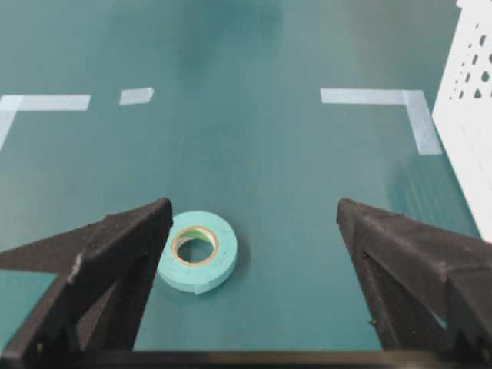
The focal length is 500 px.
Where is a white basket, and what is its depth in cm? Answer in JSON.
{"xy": [462, 114], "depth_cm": 37.7}
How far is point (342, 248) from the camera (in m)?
0.33
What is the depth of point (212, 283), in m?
0.30
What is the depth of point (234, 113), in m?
0.40
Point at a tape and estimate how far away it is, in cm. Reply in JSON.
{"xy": [198, 277], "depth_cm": 30.3}
